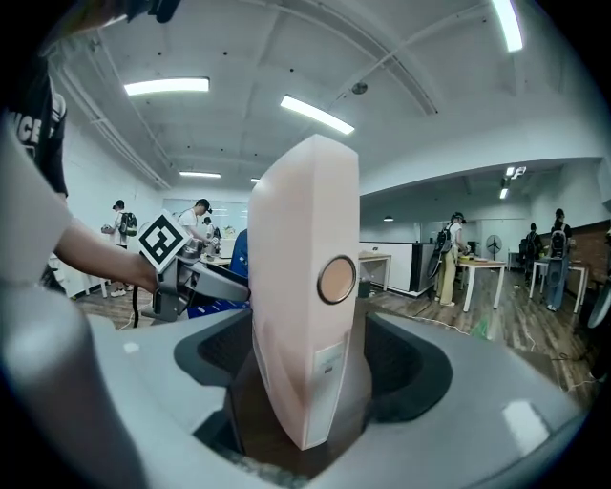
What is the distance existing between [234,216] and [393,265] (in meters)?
5.494

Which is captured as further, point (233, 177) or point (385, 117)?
point (233, 177)

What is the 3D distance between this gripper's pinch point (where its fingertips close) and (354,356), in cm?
28.4

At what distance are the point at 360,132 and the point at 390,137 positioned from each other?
732 mm

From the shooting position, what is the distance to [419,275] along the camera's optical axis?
2.166 metres

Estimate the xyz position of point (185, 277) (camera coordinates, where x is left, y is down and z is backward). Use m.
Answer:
(0.168, 0.048, -0.159)

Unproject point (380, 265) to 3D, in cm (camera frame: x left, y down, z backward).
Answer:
(-149.6, 48.7, -279.6)

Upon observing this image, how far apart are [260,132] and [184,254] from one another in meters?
4.227

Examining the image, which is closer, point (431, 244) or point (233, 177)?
point (431, 244)

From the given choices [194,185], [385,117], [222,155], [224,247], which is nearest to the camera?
[224,247]

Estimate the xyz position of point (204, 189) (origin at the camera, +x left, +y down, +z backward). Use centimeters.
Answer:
(407.6, -208.7, -476.2)

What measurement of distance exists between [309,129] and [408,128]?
221.2 centimetres

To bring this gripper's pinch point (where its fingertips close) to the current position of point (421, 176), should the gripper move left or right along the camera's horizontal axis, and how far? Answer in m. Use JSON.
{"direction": "right", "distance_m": 1.996}

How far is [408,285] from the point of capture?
2251mm

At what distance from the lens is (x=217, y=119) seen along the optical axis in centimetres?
241.4

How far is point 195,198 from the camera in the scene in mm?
4672

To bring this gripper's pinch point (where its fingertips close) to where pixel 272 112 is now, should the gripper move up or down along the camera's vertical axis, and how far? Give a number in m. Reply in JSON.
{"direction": "up", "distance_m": 2.884}

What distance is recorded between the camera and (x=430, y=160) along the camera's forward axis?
1836mm

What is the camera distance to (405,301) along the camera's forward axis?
207.1 cm

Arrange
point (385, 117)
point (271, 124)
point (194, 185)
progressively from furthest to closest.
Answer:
point (194, 185) → point (271, 124) → point (385, 117)

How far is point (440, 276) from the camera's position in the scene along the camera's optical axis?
6.035 ft

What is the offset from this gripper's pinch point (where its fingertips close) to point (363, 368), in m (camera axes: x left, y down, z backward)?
(-0.119, 0.204, -0.122)

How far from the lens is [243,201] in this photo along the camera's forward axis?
535.3 centimetres

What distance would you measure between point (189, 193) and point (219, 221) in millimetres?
1713

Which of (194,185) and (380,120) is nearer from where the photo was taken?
(380,120)

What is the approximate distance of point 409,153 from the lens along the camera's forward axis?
2.155m

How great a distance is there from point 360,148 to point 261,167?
3.575 meters
